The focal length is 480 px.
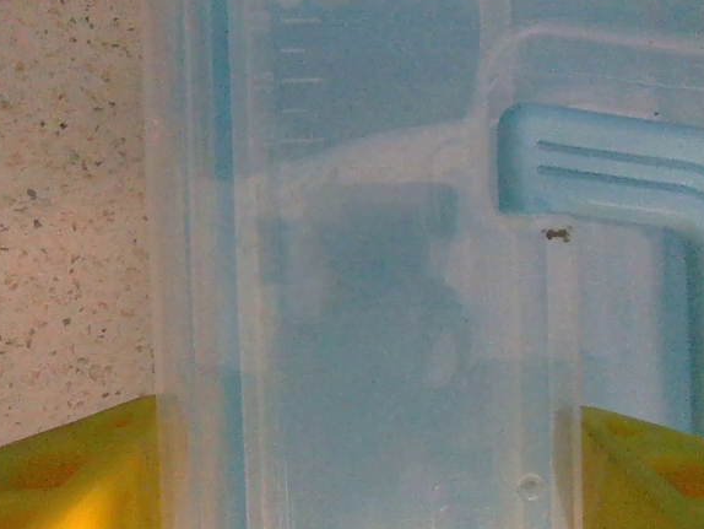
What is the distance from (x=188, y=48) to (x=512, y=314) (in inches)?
7.01

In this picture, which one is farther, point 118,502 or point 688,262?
point 688,262

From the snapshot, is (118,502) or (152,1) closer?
(118,502)

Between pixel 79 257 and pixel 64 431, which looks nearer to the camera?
pixel 64 431

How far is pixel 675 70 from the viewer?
216 mm

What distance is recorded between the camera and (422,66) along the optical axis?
20.2 centimetres

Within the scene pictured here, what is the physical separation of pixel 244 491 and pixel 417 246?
126mm

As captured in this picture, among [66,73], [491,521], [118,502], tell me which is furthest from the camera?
[491,521]

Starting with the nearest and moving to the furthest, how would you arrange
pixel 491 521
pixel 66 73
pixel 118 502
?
1. pixel 118 502
2. pixel 66 73
3. pixel 491 521

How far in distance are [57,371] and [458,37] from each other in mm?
216

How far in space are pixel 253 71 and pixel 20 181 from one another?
10.1 centimetres

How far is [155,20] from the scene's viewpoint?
19.3 centimetres

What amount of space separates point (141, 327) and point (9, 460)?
0.428 feet

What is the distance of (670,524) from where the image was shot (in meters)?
0.059

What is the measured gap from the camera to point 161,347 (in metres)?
0.200

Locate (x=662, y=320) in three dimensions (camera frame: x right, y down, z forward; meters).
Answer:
(0.147, 0.027, 0.221)

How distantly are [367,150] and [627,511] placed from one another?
0.160 m

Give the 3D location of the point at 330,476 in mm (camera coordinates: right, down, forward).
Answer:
(-9, 90, 204)

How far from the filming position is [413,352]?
207mm

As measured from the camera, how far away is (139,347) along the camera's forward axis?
19.6cm

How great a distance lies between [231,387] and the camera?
199 mm

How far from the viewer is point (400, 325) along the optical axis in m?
0.206

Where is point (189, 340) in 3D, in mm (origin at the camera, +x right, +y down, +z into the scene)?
(-67, 31, 198)
